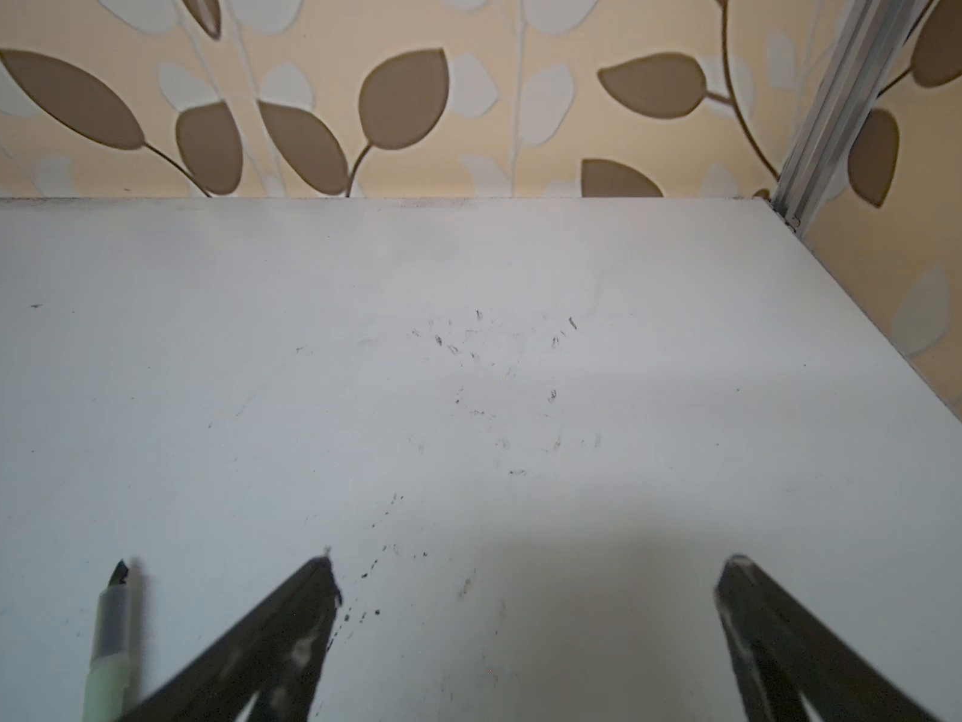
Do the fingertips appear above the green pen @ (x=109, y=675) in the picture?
yes
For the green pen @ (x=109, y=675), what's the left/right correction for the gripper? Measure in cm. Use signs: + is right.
-16
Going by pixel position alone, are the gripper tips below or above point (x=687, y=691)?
above
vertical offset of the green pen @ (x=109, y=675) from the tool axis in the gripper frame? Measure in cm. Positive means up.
-8
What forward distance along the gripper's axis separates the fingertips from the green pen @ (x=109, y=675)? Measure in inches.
1
